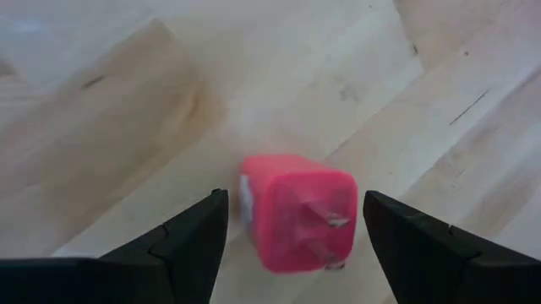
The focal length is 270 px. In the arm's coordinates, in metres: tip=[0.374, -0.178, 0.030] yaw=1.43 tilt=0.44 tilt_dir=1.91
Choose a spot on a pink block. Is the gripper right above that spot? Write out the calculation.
Pink block: at (297, 192)
Going straight down, the gripper lands at: (298, 201)
Error right in the picture ≈ -0.009 m
Error up in the picture ≈ 0.009 m
Picture right, in the arm's axes = (cos(yaw), sin(yaw)) = (cos(1.43), sin(1.43)) = (0.140, 0.990)
Picture up, in the arm's axes = (-sin(yaw), cos(yaw)) = (-0.990, 0.140)
Move = error right × picture right + error up × picture up = -0.009 × (0.140, 0.990) + 0.009 × (-0.990, 0.140) = (-0.010, -0.008) m
Target = tip + move = (0.374, -0.178) + (-0.010, -0.008) = (0.364, -0.186) m
Distance to move = √((-0.010)² + (-0.008)²) = 0.013 m
Lined up (within 0.02 m)? 0.013 < 0.02, so yes
